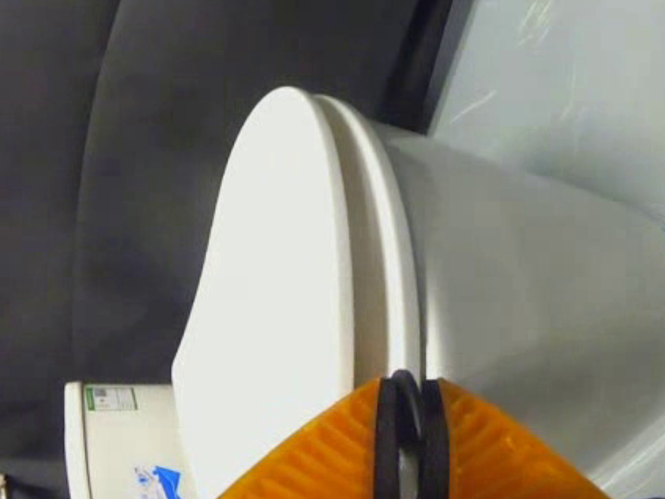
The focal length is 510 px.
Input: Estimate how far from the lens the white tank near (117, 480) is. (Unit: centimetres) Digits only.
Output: 47.9
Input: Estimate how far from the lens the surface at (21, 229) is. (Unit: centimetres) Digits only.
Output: 79.6
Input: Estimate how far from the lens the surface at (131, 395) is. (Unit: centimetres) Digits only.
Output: 60.2
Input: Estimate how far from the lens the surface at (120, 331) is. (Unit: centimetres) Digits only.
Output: 103.4
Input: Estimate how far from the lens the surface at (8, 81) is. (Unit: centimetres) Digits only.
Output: 63.2
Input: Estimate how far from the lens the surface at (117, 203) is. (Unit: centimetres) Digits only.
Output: 85.1
